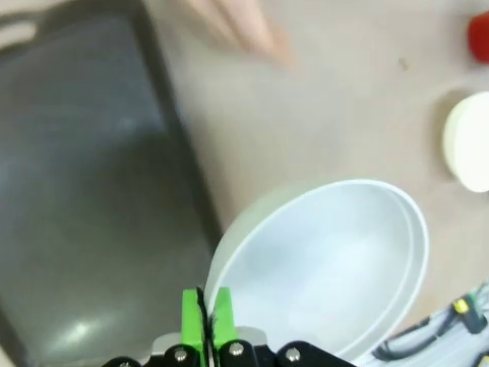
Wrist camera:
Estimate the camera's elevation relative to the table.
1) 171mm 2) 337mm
2)

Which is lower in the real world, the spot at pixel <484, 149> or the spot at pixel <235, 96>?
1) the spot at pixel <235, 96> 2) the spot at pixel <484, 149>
1)

